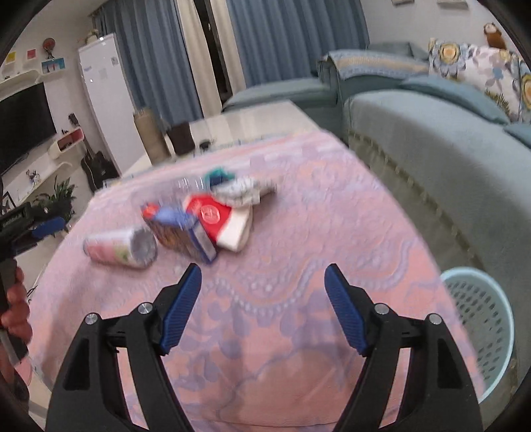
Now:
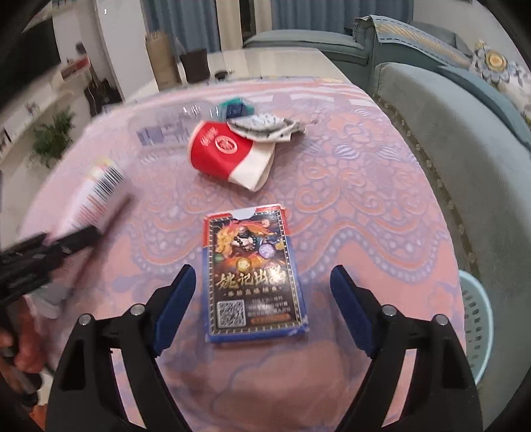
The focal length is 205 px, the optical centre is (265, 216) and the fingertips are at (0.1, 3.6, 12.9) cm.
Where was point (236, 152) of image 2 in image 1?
[219, 220]
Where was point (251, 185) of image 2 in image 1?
[234, 246]
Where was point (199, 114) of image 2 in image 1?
[188, 187]
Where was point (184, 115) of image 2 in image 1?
[177, 189]
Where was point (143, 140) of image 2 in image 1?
[145, 212]
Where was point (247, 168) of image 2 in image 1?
[230, 232]
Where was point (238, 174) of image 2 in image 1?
[223, 238]
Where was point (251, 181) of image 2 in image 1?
[234, 242]
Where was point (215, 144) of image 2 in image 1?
[202, 215]
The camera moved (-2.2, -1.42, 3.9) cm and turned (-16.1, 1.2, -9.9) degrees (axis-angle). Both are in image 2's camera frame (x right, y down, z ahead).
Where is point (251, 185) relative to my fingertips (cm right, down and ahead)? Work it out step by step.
Match in image 1: (234, 246)
Lens distortion: small
Corrected for the turn = (234, 246) rotated by (16.1, -1.2, 9.9) degrees = (230, 182)
Disparity in x = 230 − 251 = -21 px
Pixels from centre = 230 − 265 = -35 px
Depth = (focal length × move right − pixels from centre × move ahead) ÷ disparity = (205 × (-2.2) − (-35) × 3.9) ÷ (-21) = (-451 − (-136.5)) ÷ (-21) = -314.5 ÷ (-21) = 15.0 cm
Right of the camera = (x − centre x) × depth ÷ focal length = (251 − 265) × 15.0 ÷ 205 = -1.0 cm
Down from the camera = (y − centre y) × depth ÷ focal length = (185 − 216) × 15.0 ÷ 205 = -2.3 cm
Offset = (right, down, depth) − fingertips = (-1.0, -2.3, 15.0) − (0.1, 3.6, 12.9) = (-1.1, -5.9, 2.1) cm
Would closing now pinch that exact spot? no
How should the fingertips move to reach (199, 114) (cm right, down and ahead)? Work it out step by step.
Match in image 1: (188, 187)
Lens distortion: too large to triangulate
Depth ≈ 20.0 cm
Right of the camera ≈ -7.3 cm
Down from the camera ≈ -11.4 cm
Offset = (right, down, depth) − fingertips = (-7.3, -11.4, 20.0) − (0.1, 3.6, 12.9) = (-7.4, -15.0, 7.1) cm
Would closing now pinch that exact spot? no
